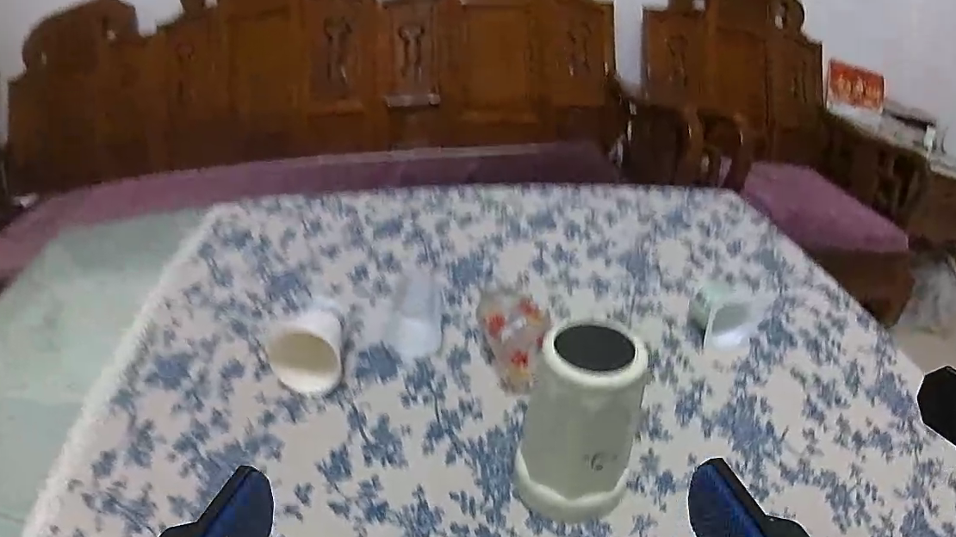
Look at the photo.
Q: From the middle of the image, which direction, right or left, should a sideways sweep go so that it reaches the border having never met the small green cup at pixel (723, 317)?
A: left
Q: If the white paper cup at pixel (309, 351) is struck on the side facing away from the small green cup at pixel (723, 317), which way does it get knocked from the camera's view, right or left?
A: right
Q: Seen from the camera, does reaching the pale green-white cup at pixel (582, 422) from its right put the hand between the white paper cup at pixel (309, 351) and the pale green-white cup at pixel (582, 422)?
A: no
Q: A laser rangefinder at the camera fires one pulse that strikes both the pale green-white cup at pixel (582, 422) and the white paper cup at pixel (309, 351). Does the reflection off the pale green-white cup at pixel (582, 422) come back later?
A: no
